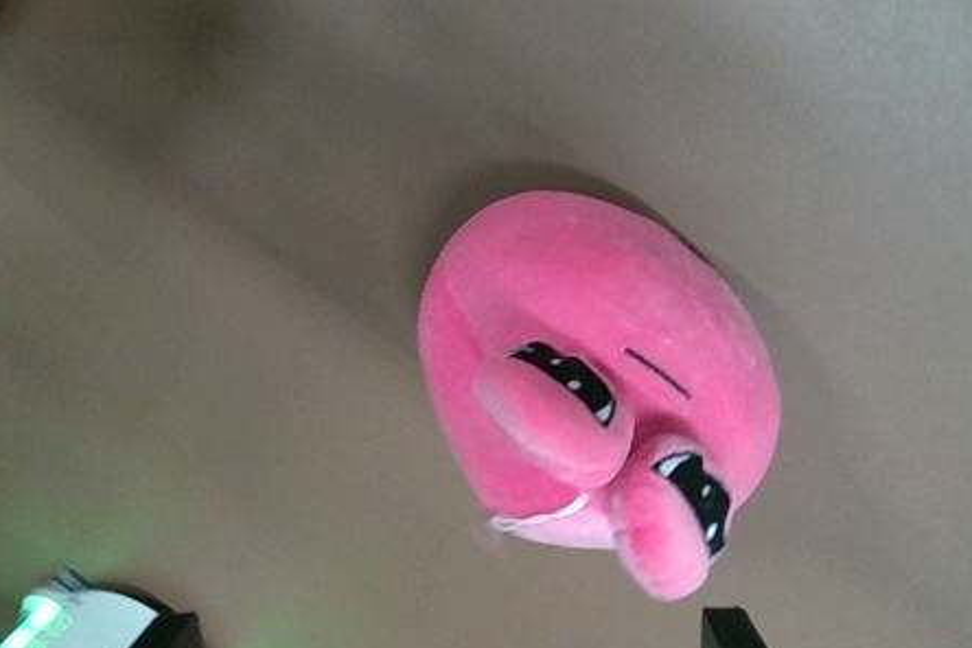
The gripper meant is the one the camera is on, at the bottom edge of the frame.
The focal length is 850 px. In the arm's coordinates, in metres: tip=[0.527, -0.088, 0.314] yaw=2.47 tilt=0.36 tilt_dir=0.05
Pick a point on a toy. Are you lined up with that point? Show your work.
Toy: at (603, 379)
Spot straight below the gripper: (612, 293)
Offset right in the image: about 0.002 m
Offset up in the image: about -0.022 m
Image right, in the arm's axes = (cos(yaw), sin(yaw)) = (cos(2.47), sin(2.47)) = (-0.783, 0.622)
Image up, in the arm's axes = (-sin(yaw), cos(yaw)) = (-0.622, -0.783)
Move = offset right * image right + offset up * image up = 0.002 * (-0.783, 0.622) + (-0.022) * (-0.622, -0.783) = (0.012, 0.018) m
Target = tip + move = (0.527, -0.088) + (0.012, 0.018) = (0.539, -0.070) m
Length of the move = sqrt(0.012^2 + 0.018^2) = 0.022 m
Lined up (within 0.02 m)? 0.022 >= 0.02, so no
